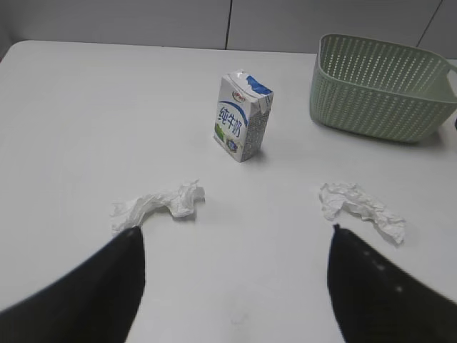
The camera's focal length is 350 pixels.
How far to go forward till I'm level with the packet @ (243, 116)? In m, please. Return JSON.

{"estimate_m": 0.317}

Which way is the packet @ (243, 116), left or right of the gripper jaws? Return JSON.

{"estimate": "right"}

